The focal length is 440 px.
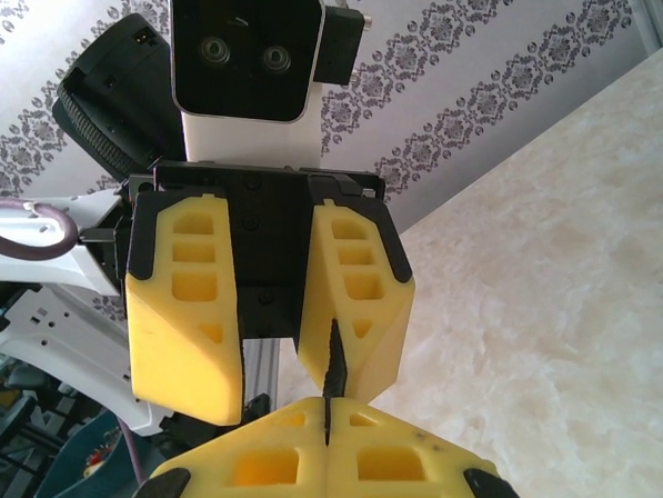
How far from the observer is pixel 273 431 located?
0.243ft

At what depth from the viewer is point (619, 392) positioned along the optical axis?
336mm

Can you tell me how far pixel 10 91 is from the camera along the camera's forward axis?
62.1cm

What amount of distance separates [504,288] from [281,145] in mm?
397

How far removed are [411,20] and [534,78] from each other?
207 millimetres

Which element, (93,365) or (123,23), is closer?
(123,23)

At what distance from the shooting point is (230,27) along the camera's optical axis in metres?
0.125

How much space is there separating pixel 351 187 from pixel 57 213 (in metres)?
0.238

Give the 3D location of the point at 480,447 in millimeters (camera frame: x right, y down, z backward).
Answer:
(130, 174, -379)

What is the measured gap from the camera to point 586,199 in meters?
0.496

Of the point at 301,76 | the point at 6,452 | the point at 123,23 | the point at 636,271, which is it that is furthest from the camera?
the point at 6,452

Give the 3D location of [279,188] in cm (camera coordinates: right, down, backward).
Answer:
(-1.9, -2.2, -15.7)

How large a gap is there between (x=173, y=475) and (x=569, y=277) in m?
0.461

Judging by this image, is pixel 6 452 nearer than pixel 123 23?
No

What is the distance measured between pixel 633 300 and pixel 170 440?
0.480 meters

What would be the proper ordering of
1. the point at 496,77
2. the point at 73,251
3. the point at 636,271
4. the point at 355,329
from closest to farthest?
the point at 355,329 < the point at 73,251 < the point at 636,271 < the point at 496,77

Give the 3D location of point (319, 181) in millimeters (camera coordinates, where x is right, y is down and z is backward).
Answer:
(-4, -24, -154)

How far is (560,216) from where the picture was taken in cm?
50.6

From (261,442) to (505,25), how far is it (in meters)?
0.695

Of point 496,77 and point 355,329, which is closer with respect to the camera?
point 355,329

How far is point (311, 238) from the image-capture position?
0.466 feet

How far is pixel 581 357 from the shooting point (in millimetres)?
375

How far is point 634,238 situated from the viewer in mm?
421
